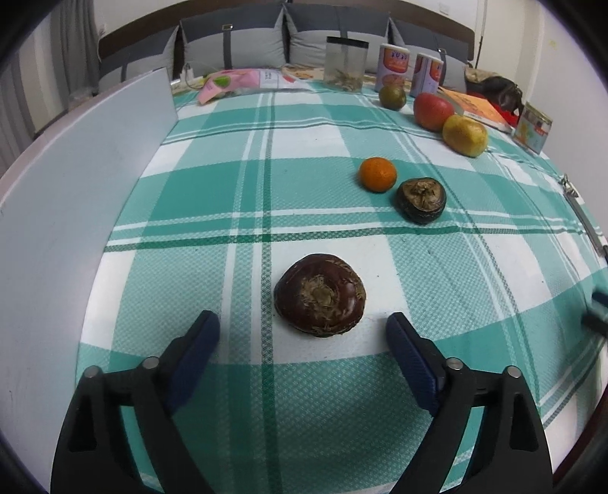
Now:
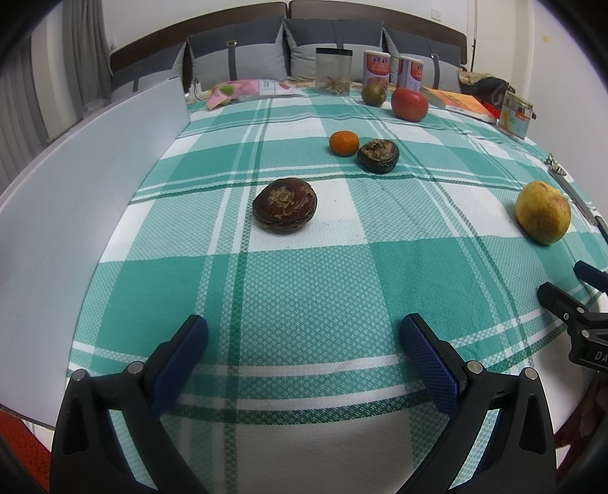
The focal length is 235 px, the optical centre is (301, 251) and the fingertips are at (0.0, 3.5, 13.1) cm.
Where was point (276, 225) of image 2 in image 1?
[312, 336]
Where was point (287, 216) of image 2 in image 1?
[331, 330]
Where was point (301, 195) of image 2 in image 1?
[348, 298]
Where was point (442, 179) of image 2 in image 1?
[484, 229]
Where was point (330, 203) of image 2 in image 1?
[372, 280]
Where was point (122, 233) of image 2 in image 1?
[100, 304]
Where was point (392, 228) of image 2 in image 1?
[443, 320]
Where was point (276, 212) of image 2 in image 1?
[314, 323]
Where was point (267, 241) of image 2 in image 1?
[297, 347]
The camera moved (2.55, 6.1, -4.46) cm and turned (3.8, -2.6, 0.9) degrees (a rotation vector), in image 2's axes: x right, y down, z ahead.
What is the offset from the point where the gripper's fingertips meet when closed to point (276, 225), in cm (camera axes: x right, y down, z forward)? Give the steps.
In image 1: (312, 336)
Lens distortion: small
Corrected for the turn = (312, 336) rotated by (-3.8, 2.6, -0.9) degrees = (325, 354)
Parallax in y = 354 - 225 = 129 px
Pixels from centre = 354 - 251 = 103 px
Depth = (focal length × move down - pixels from centre × move ahead) / parallax = (235 × 6.1 - 103 × (-4.46)) / 129 = (1433.5 - (-459.38)) / 129 = 1892.88 / 129 = 14.7 cm
Right of the camera = (x - centre x) × depth / focal length = (276 - 301) × 14.7 / 235 = -1.6 cm
Down from the camera = (y - centre y) × depth / focal length = (225 - 251) × 14.7 / 235 = -1.6 cm
From the fingertips = (right, down, depth) - fingertips = (-1.6, -1.6, 14.7) - (0.0, 3.5, 13.1) = (-1.6, -5.1, 1.6) cm
Between the fingers? no
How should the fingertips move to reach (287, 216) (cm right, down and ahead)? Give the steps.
In image 1: (331, 330)
Lens distortion: small
Corrected for the turn = (331, 330) rotated by (-3.8, 2.6, -0.9) degrees = (344, 348)
Parallax in y = 348 - 216 = 132 px
Pixels from centre = 348 - 251 = 97 px
Depth = (focal length × move down - pixels from centre × move ahead) / parallax = (235 × 6.1 - 97 × (-4.46)) / 132 = (1433.5 - (-432.62)) / 132 = 1866.12 / 132 = 14.1 cm
Right of the camera = (x - centre x) × depth / focal length = (287 - 301) × 14.1 / 235 = -0.8 cm
Down from the camera = (y - centre y) × depth / focal length = (216 - 251) × 14.1 / 235 = -2.1 cm
From the fingertips = (right, down, depth) - fingertips = (-0.8, -2.1, 14.1) - (0.0, 3.5, 13.1) = (-0.8, -5.6, 1.0) cm
Between the fingers? no
